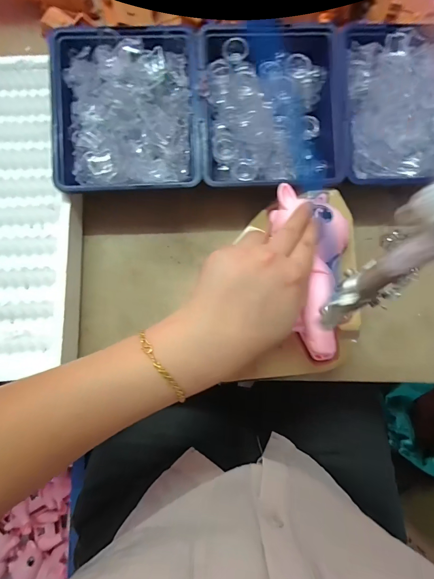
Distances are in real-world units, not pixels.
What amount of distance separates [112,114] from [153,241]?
13.3 centimetres

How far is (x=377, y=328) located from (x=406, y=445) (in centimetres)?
48.5

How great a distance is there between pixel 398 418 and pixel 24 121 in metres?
0.825

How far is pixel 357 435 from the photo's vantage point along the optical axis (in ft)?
1.291

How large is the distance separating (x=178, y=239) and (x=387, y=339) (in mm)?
255

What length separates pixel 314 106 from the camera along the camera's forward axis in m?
0.347

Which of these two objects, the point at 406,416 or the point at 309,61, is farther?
the point at 406,416

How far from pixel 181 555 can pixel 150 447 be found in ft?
0.588

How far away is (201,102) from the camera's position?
316 millimetres

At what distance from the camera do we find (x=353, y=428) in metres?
0.395

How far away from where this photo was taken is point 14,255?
33.3 centimetres

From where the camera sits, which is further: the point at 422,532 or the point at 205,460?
the point at 422,532

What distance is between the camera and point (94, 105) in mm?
320

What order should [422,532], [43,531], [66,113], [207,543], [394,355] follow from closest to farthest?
[207,543] → [66,113] → [394,355] → [422,532] → [43,531]

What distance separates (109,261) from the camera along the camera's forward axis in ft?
1.142

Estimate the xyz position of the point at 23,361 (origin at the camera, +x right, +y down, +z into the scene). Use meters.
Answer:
(-0.189, 0.071, 0.311)

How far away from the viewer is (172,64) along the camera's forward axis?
1.067 ft

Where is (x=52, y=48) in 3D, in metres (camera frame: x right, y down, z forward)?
(-0.160, -0.234, 0.310)

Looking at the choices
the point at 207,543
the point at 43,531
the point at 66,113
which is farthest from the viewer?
the point at 43,531

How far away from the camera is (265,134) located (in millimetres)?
329

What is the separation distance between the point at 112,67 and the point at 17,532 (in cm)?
113.8

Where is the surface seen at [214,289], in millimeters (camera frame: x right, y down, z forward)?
(-1, 0, 213)

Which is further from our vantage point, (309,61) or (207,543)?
(309,61)
